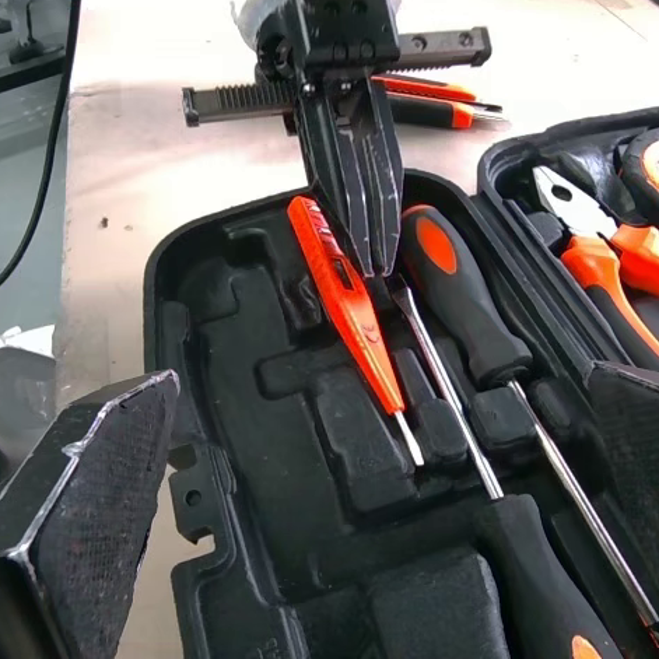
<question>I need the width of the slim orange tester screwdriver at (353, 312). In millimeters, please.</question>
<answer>Something like 15 millimeters.</answer>
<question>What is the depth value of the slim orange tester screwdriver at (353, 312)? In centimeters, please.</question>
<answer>The depth is 19.4 centimeters.</answer>
